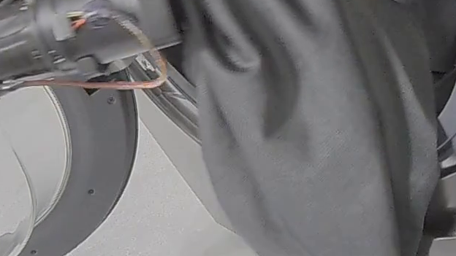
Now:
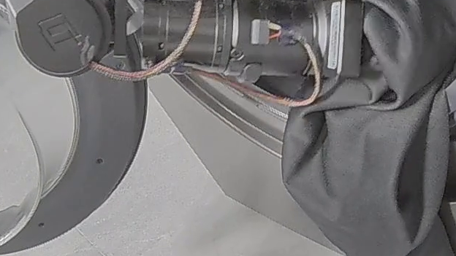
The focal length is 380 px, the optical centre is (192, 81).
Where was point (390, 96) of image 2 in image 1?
moved
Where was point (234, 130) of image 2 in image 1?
hidden
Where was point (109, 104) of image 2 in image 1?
[100, 135]
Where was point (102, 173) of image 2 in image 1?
[94, 203]
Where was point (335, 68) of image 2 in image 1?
moved
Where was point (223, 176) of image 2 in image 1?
[213, 204]
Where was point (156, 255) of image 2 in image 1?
out of view
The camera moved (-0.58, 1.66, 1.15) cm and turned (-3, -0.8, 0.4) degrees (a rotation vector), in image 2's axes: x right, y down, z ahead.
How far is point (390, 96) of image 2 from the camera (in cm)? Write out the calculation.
In image 1: it moved, so can't triangulate
Depth ~ 22.9 cm
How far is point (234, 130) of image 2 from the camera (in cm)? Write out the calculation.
In image 1: hidden, so can't triangulate
Depth ~ 45.2 cm
